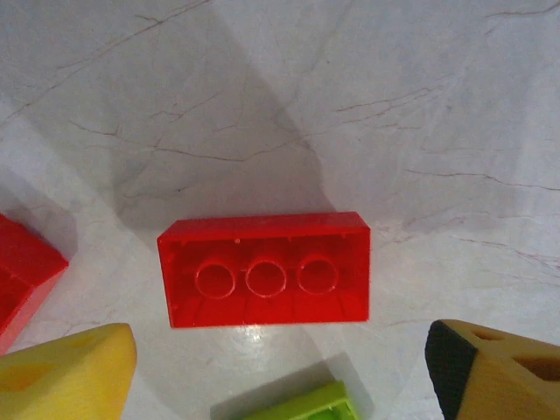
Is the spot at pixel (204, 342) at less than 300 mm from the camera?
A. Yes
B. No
A. Yes
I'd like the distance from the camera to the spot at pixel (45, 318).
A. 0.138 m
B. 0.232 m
A. 0.138 m
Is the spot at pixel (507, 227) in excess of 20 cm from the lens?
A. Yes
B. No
B. No
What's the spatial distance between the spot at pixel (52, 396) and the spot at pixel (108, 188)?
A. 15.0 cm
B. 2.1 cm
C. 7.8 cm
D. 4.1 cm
C. 7.8 cm
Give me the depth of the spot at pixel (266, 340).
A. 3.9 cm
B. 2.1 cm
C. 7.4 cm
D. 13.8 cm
D. 13.8 cm
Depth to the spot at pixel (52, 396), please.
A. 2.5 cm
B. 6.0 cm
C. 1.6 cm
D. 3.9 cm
B. 6.0 cm
